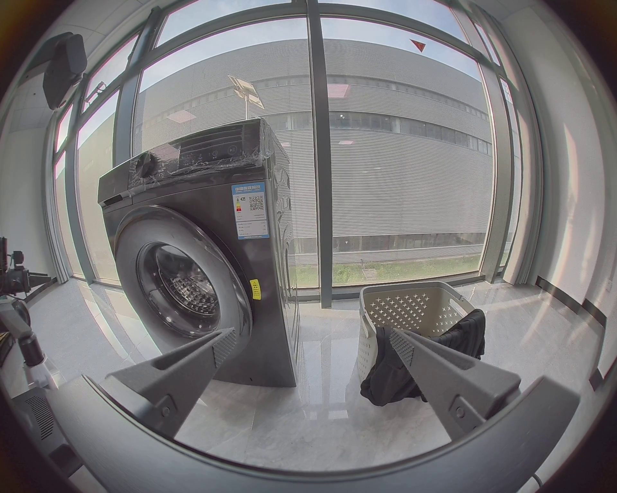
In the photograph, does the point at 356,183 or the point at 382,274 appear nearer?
the point at 356,183

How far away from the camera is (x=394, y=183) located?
911 mm

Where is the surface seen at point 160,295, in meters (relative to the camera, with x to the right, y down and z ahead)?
(-0.490, 0.163, 0.430)

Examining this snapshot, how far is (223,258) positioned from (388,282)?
1132mm

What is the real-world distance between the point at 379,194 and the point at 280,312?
0.88m

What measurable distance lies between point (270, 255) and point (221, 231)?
11.6 cm

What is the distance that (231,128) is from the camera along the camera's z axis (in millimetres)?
259

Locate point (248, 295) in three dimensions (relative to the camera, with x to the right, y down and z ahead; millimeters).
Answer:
(-138, 112, 364)

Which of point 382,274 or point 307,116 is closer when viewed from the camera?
point 307,116

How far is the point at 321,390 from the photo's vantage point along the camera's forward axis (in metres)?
0.51

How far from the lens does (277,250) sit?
0.35m

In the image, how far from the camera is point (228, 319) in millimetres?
363

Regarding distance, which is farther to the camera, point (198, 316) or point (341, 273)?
point (341, 273)

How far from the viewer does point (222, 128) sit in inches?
10.21

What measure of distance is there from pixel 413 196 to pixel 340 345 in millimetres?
967

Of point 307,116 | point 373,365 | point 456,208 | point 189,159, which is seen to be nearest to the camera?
point 189,159

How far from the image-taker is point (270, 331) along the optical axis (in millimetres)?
410

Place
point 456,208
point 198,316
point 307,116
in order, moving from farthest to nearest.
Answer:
point 456,208, point 307,116, point 198,316

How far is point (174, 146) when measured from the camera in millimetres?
262

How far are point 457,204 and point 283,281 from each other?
4.297 feet

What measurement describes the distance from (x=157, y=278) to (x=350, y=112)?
1.19 meters

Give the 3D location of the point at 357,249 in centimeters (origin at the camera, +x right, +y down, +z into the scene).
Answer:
(31.2, 1.6, 104.3)

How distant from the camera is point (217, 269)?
1.033 ft
